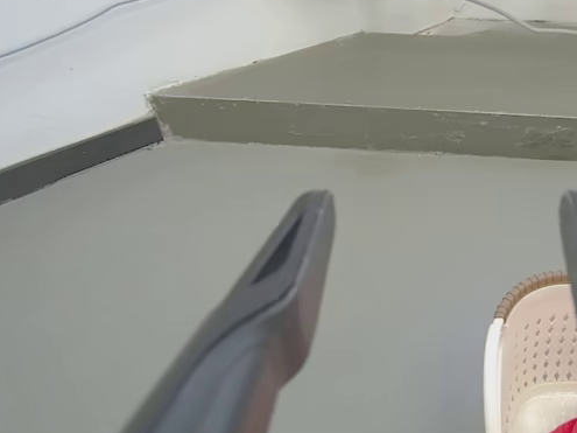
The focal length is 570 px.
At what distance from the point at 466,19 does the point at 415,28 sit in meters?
0.096

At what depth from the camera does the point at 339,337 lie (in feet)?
2.035

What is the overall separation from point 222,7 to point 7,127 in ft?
1.071

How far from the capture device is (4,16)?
29.69 inches

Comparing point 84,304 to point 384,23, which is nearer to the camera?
point 84,304

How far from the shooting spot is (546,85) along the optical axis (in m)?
0.788

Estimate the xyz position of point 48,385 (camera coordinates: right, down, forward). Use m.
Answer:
(-0.234, 0.168, 0.645)

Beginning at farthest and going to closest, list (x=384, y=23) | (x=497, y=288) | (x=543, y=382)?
1. (x=384, y=23)
2. (x=497, y=288)
3. (x=543, y=382)

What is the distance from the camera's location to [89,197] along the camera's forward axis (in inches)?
34.09

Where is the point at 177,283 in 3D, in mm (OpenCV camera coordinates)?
(-125, 76, 720)

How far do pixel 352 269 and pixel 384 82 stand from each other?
0.317 metres

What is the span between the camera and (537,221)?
27.07 inches

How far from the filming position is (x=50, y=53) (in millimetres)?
801

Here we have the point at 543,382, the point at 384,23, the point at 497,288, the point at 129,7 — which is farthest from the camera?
the point at 384,23

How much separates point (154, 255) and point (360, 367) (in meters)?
0.307

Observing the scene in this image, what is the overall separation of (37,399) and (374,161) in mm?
488

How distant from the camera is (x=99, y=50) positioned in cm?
82.7

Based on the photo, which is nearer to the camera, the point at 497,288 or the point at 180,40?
the point at 497,288

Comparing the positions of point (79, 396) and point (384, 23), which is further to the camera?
point (384, 23)

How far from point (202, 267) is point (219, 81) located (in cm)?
32.2

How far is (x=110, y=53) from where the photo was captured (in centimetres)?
83.4

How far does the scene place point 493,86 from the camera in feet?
2.629

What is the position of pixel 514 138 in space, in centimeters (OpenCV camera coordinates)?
(31.8, -11.1, 76.6)
